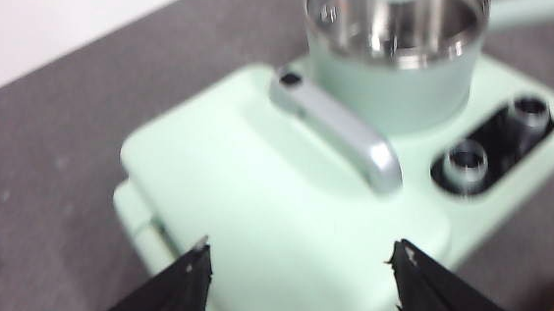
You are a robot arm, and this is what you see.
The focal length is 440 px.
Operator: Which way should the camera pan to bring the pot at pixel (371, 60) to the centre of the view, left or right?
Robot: right
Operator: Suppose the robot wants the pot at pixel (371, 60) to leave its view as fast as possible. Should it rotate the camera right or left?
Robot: left
